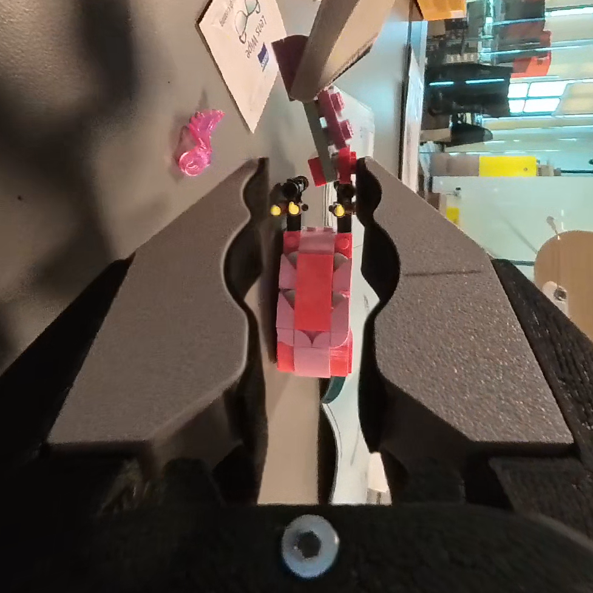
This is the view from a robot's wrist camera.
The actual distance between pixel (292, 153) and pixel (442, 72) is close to 4.081 m.
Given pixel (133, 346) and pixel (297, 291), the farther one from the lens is pixel (297, 291).
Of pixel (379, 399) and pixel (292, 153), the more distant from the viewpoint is pixel (292, 153).
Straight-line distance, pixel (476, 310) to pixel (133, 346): 0.057 m.
